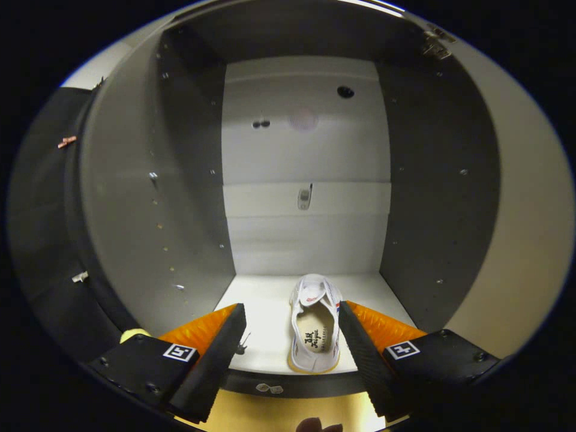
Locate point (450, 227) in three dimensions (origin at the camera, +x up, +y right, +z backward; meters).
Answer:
(-0.014, 0.208, -0.188)

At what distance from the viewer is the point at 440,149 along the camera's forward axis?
0.626ft

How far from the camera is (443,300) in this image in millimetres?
178

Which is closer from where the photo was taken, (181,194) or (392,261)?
(181,194)

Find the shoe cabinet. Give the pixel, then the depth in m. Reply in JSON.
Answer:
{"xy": [266, 312], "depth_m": 0.287}

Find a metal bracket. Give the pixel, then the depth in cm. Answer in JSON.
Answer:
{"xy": [303, 197], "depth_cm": 38.8}

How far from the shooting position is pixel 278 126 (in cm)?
35.5

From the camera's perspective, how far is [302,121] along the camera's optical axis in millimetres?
350

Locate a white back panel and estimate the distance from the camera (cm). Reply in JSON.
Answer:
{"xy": [303, 155], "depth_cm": 36.8}

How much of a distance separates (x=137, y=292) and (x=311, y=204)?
1.115 feet

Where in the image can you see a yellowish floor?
(278, 414)

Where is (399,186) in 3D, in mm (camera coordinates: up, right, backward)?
(68, 213, -330)

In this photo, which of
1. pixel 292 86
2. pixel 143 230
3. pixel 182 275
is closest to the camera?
pixel 143 230

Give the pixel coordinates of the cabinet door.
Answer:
(517, 240)

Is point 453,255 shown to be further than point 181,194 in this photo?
No

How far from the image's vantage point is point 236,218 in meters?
0.405

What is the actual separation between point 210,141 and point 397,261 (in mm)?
442

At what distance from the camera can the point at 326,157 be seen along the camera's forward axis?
0.367 m

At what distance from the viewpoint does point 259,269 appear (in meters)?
0.434

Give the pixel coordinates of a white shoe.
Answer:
(314,324)

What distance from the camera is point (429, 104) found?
0.182 metres

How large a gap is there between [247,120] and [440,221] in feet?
1.306

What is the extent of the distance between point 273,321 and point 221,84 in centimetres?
53.2
